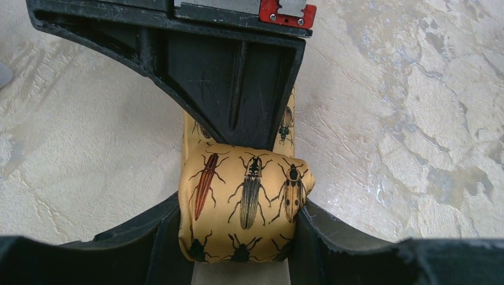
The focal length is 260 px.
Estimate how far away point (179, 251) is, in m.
0.096
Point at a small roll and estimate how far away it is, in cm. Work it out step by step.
Pixel: (245, 186)
Endpoints: (236, 261), (251, 148)
Size in pixels = √((251 − 236)² + (261 − 148)²) = 114 px
Physical size ≈ 5.0 cm
Distance from the camera = focal length × physical size ÷ size in pixels = 260 × 5.0 ÷ 114 = 11.4 cm
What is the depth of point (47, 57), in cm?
17.8
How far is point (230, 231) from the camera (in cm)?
10.4
